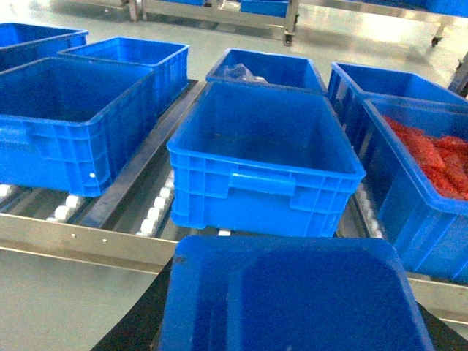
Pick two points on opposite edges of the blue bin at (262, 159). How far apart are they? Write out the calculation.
Physical span ≈ 31.2 cm
Endpoints: (170, 152), (361, 168)
Span in pixels = √((361 − 170)² + (168 − 152)²) = 192 px
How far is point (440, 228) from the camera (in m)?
0.454
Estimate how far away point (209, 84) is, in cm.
79.8
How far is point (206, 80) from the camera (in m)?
0.837
